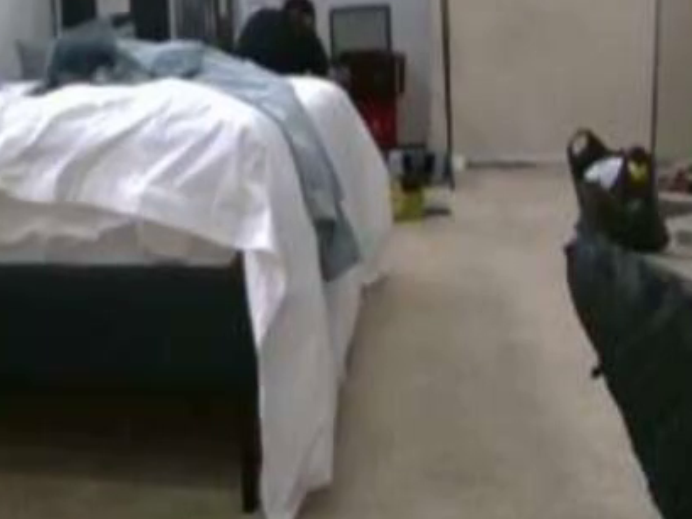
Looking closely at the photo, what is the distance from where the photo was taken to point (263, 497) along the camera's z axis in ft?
4.82

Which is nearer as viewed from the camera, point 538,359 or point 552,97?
point 538,359

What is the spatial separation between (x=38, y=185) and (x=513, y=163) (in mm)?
4662

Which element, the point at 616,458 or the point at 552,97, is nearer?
the point at 616,458

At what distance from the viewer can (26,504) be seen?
1.44 metres

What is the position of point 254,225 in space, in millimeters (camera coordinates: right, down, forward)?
(-155, -43, 1360)

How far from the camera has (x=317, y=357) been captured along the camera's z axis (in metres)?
1.42

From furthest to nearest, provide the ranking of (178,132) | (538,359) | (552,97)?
(552,97), (538,359), (178,132)

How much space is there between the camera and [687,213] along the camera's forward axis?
11.858ft

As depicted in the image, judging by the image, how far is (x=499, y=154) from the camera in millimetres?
5825

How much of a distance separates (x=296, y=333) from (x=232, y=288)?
0.409ft

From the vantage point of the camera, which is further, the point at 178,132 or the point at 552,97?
the point at 552,97

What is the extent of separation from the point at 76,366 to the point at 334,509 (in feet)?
1.67

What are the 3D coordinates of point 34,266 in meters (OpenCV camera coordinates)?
(-0.568, 0.008, 1.431)

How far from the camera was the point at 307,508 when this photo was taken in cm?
147.7

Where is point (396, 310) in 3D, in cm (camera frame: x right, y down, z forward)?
(13.9, 11.6, 262.2)

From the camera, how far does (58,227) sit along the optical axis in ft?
4.61

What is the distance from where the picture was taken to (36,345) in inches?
58.18

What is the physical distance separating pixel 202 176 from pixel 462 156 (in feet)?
15.00

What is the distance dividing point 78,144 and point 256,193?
329mm

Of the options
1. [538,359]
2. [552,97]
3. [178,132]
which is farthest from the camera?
[552,97]

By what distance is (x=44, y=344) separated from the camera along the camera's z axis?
147.5 cm

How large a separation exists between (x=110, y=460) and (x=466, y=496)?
0.69 m
